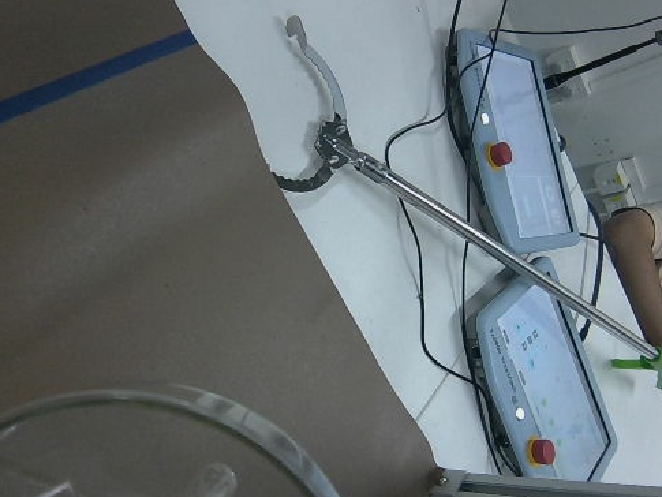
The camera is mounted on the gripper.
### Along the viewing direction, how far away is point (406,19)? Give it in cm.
Approx. 77.3 cm

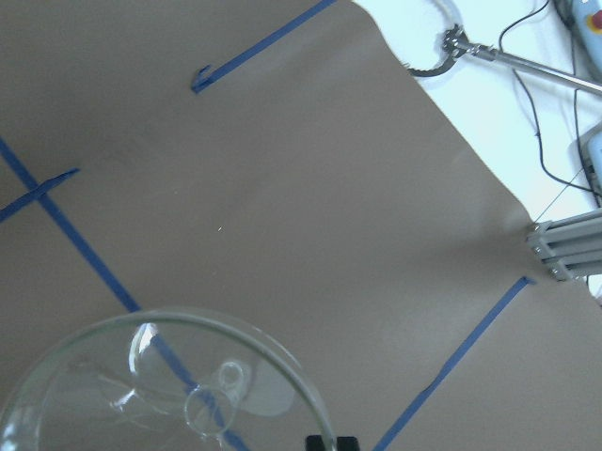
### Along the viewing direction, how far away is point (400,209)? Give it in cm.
Approx. 48.2 cm

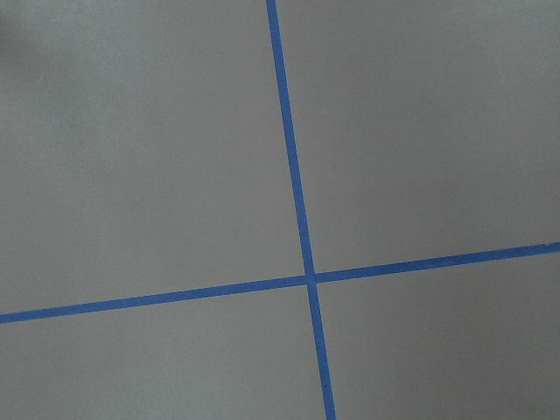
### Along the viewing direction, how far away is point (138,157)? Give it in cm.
Approx. 44.6 cm

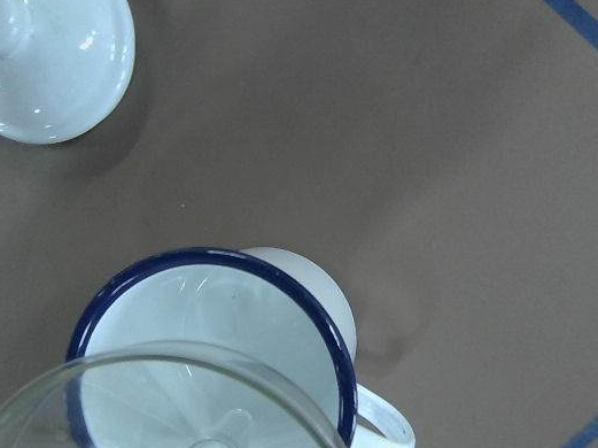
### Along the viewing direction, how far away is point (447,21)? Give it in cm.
Approx. 26.7 cm

